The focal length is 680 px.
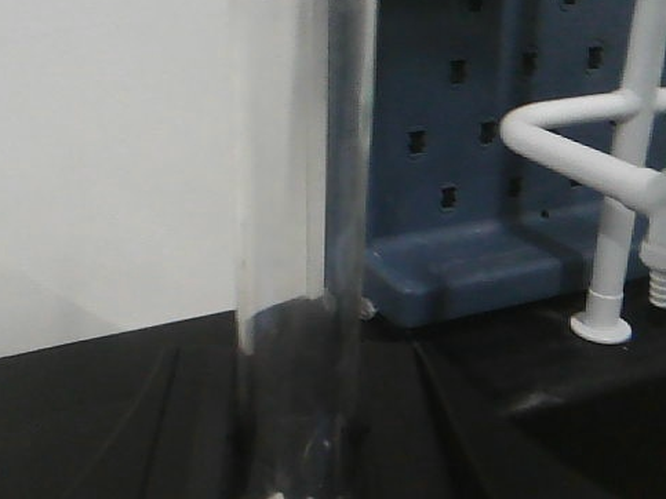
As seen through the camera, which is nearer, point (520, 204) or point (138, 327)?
point (138, 327)

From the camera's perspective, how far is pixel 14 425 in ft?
1.527

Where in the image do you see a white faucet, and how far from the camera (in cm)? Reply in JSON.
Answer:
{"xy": [626, 178], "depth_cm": 33.4}

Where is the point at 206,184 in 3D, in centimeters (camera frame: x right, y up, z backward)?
(-10.5, 5.4, -56.1)

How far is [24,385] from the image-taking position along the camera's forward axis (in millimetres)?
510

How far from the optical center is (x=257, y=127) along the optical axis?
0.302ft

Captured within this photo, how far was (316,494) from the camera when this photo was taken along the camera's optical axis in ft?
0.322

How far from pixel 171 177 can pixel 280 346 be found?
471mm

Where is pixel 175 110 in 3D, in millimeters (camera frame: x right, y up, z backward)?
(-124, 109, -529)

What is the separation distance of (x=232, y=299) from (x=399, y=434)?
52.6 centimetres

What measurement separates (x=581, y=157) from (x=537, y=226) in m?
0.289

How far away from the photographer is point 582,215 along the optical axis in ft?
2.197

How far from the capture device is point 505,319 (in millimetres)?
582

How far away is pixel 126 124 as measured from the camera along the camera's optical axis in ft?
1.702

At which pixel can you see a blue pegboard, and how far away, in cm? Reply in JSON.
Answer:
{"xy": [476, 110], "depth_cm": 59.4}

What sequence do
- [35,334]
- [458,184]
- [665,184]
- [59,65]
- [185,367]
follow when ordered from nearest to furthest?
[185,367], [665,184], [59,65], [35,334], [458,184]

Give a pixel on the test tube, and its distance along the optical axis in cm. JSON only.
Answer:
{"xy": [302, 178], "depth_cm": 9.4}

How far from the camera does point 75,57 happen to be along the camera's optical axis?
0.487m

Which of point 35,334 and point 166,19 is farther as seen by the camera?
point 35,334
